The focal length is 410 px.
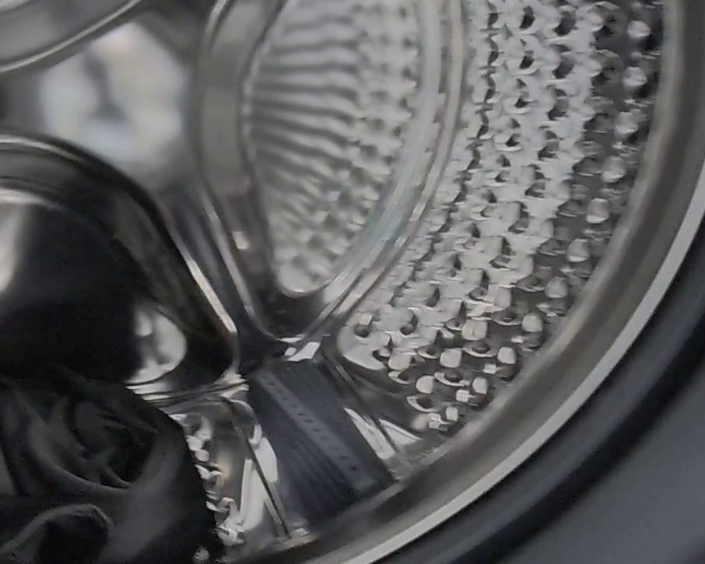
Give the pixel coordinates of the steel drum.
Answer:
(332, 92)

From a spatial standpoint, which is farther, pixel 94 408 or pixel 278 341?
pixel 278 341

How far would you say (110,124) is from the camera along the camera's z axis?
0.201 meters

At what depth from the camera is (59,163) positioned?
19.6 cm

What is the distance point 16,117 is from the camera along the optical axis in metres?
0.170

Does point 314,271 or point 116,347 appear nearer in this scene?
point 116,347

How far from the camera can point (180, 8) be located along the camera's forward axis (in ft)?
0.636

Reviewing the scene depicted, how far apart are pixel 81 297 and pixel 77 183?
0.275ft

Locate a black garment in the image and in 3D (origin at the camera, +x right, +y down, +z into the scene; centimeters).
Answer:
(59, 482), at (-13.1, 9.0, 13.6)

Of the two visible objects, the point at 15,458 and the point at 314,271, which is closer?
the point at 15,458

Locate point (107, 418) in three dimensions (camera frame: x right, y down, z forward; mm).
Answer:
(-134, 74, 188)

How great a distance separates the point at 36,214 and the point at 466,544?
28.6 cm

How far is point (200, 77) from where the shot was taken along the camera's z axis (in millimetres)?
217

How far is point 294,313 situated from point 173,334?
106mm

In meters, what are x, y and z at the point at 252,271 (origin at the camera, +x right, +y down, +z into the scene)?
(-0.075, -0.009, 0.309)

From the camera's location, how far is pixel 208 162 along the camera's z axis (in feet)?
0.803

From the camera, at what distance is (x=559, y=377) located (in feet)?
0.535

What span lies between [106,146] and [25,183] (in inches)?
2.19

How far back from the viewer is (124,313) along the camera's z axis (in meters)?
0.265
